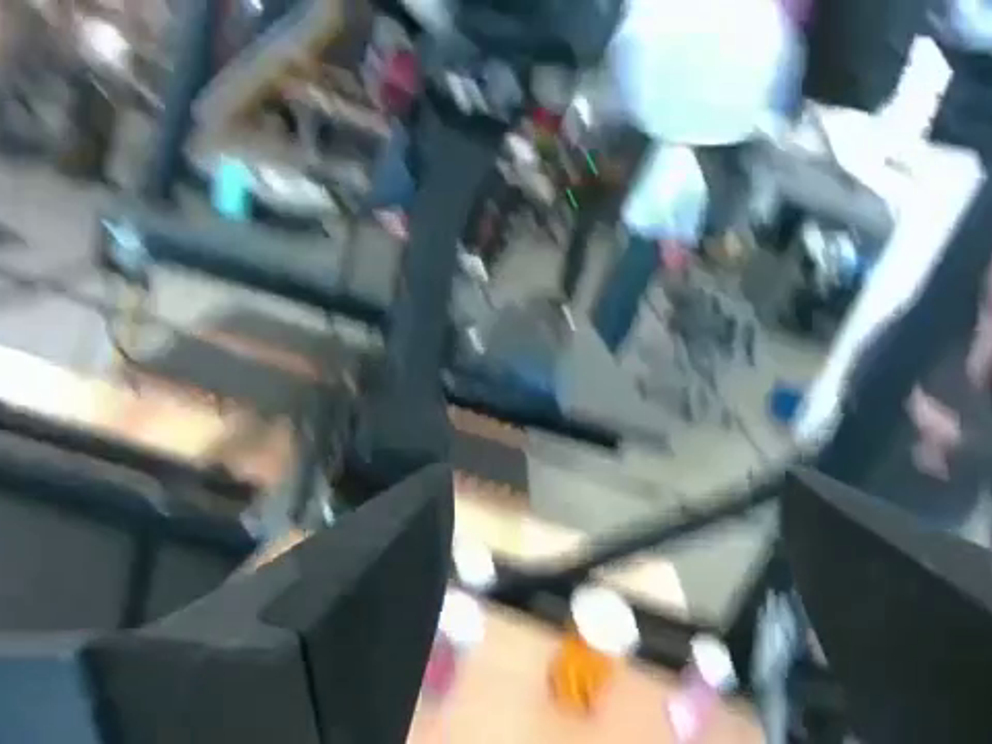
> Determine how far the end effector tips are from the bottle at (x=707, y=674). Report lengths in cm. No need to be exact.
Close to 41 cm.
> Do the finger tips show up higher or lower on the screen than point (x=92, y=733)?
The finger tips are higher in the image.
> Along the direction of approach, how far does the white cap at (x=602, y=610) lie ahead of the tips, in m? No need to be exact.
It's 0.28 m.
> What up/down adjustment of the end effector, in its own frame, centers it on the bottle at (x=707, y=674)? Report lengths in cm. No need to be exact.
Move 30 cm down.
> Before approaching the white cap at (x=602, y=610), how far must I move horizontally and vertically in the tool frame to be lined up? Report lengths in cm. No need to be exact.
Go 2 cm right and 25 cm down.
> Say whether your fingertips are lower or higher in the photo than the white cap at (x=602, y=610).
The fingertips are higher in the photo.
